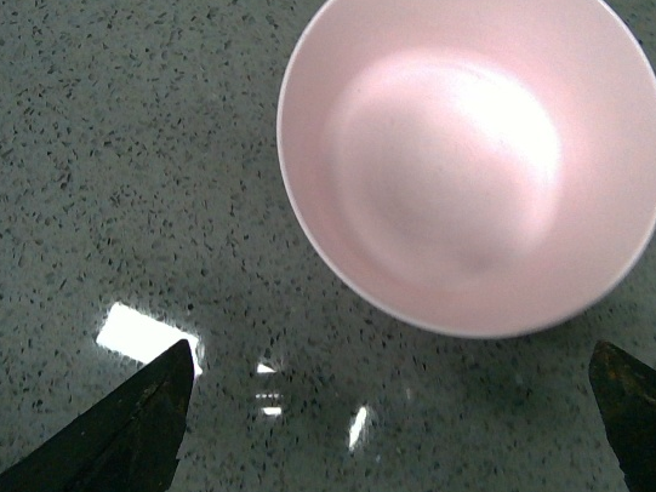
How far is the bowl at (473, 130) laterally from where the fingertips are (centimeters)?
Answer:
right by 4.2
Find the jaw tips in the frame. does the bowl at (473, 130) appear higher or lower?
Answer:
higher
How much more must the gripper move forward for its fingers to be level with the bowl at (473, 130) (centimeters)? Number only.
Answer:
10.8
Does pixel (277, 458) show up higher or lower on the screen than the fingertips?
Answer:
lower
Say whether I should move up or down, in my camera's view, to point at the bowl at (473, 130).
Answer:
up
